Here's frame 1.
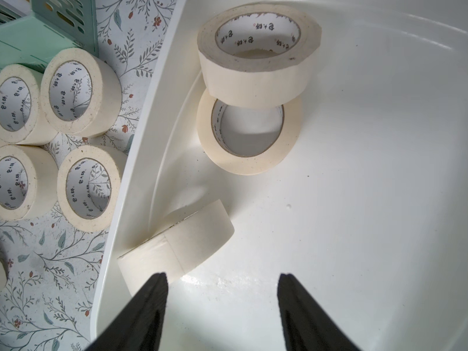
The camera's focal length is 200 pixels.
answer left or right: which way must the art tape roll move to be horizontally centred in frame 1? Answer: right
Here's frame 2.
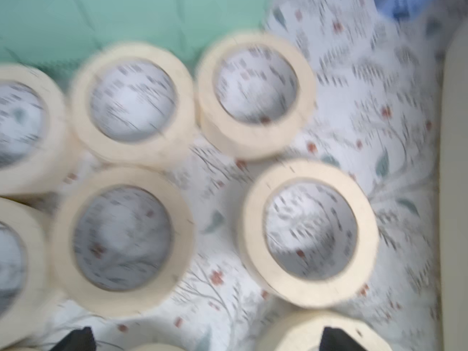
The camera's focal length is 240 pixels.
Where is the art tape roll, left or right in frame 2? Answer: left
